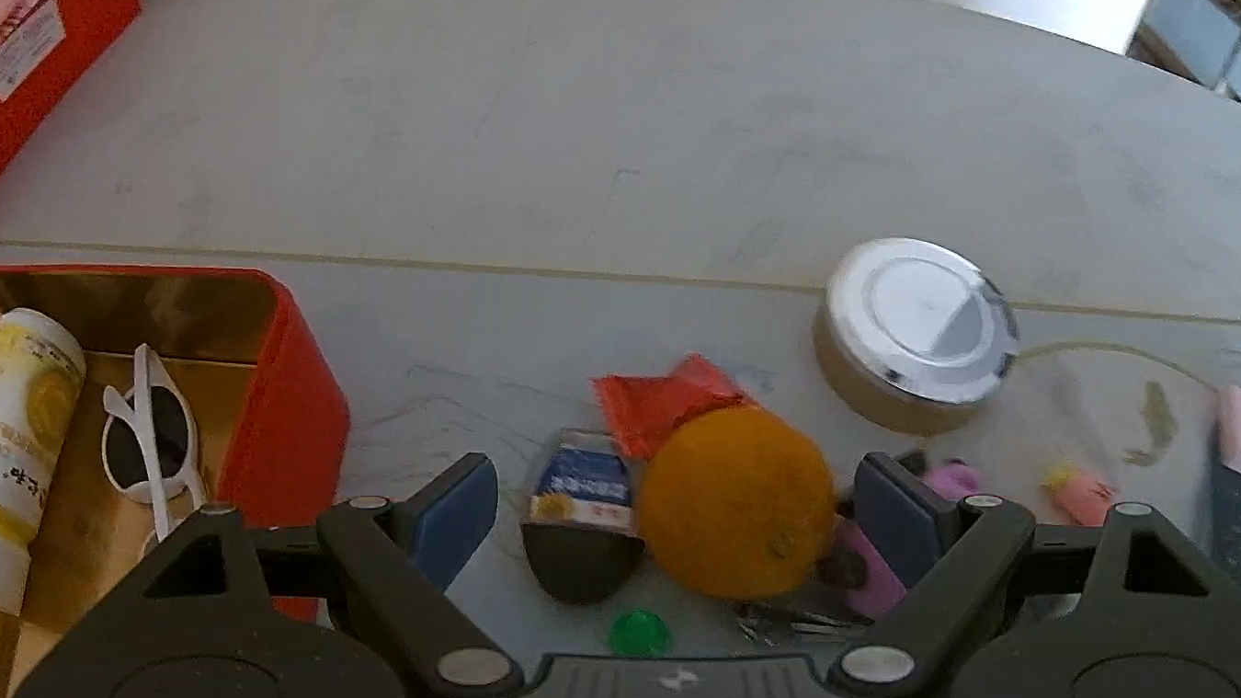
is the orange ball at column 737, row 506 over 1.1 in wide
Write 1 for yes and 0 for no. 1
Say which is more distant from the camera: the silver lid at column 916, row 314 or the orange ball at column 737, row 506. silver lid
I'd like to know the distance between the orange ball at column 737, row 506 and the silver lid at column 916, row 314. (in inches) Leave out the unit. 4.5
